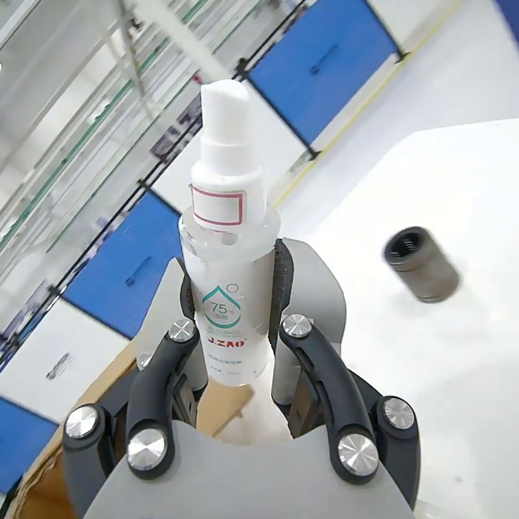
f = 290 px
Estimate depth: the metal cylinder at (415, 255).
It's roughly 0.276 meters from the lens.
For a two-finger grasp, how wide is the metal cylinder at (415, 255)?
roughly 0.049 meters
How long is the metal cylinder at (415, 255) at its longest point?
Approximately 0.085 meters.
